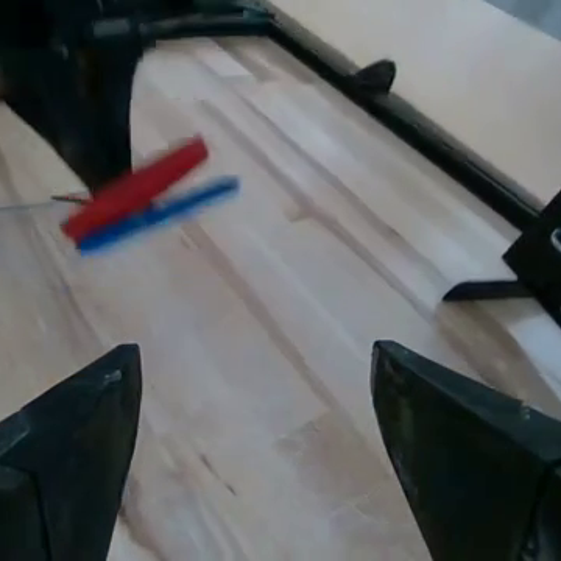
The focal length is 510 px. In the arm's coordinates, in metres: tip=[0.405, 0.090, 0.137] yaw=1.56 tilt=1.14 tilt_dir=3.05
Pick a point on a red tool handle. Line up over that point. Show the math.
Red tool handle: pixel (127, 197)
Spot straight below the gripper: below the image
Gap right in the image ≈ -0.041 m
Gap up in the image ≈ 0.104 m
Image right, in the arm's axes = (cos(yaw), sin(yaw)) = (cos(1.56), sin(1.56)) = (0.011, 1.000)
Image up, in the arm's axes = (-sin(yaw), cos(yaw)) = (-1.000, 0.011)
Move = gap right · image right + gap up · image up = -0.041 · (0.011, 1.000) + 0.104 · (-1.000, 0.011) = (-0.104, -0.040) m
Target = tip + move = (0.405, 0.090) + (-0.104, -0.040) = (0.301, 0.050) m
Length of the move = √((-0.104)² + (-0.040)²) = 0.111 m
Lined up already (within 0.02 m)? 0.111 ≥ 0.02, so no
